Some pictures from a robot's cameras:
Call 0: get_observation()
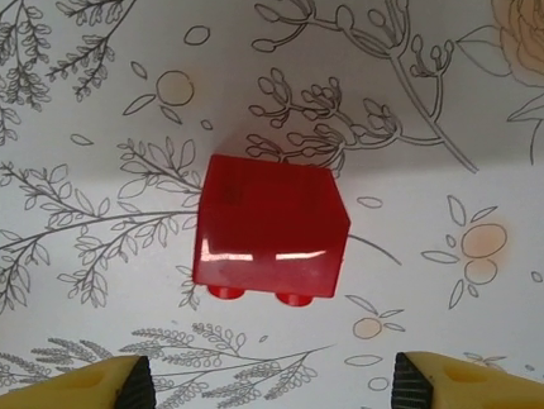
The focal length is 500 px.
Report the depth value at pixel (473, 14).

4.5 inches.

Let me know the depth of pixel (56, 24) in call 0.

4.5 inches.

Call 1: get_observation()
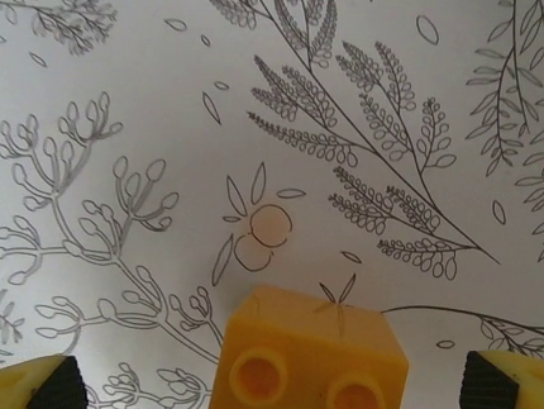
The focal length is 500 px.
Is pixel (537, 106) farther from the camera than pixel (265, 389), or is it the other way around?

Pixel (537, 106).

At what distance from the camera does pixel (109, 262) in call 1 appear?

5.0 inches.

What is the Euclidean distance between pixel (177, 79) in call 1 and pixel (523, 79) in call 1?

3.3 inches.

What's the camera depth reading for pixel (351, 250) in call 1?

4.8 inches.

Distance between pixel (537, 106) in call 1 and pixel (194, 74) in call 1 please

3.3 inches.

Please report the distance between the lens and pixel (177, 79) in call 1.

5.0 inches.

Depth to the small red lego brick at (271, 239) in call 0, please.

4.0 inches.

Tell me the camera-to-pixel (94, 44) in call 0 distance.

4.5 inches.

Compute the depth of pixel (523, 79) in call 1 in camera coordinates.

4.6 inches.

